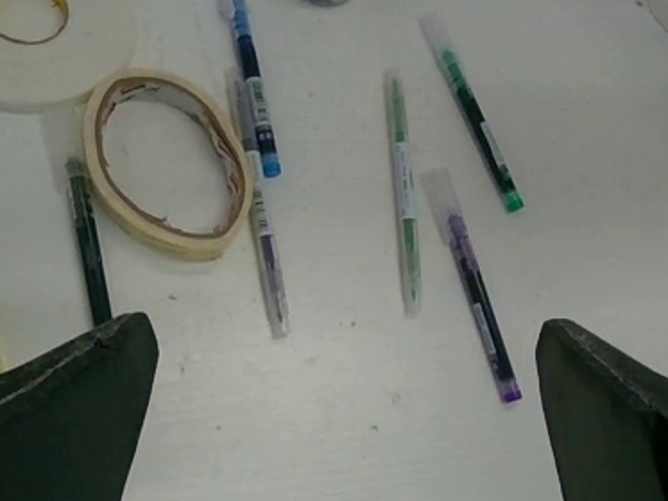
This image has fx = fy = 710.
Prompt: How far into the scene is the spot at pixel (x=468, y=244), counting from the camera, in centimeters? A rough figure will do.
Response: Roughly 41 cm.

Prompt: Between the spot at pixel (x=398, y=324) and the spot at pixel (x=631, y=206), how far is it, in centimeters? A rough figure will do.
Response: 20 cm or so.

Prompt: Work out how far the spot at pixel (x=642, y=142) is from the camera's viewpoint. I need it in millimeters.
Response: The spot at pixel (x=642, y=142) sits about 486 mm away.

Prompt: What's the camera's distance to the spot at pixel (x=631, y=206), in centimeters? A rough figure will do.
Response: It's roughly 46 cm from the lens.

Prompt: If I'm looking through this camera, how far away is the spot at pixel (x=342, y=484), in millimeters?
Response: Depth: 347 mm.

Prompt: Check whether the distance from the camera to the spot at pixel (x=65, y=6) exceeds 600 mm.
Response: No

